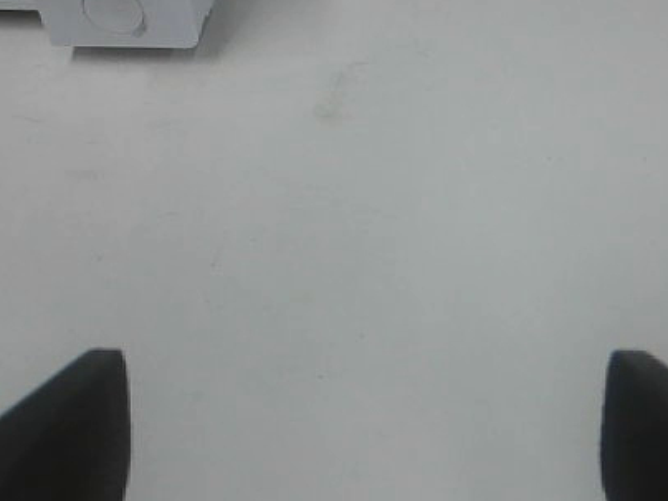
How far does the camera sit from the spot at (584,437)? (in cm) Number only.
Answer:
36.4
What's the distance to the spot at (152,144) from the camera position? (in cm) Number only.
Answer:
48.5
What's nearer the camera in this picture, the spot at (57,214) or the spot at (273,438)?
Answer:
spot at (273,438)
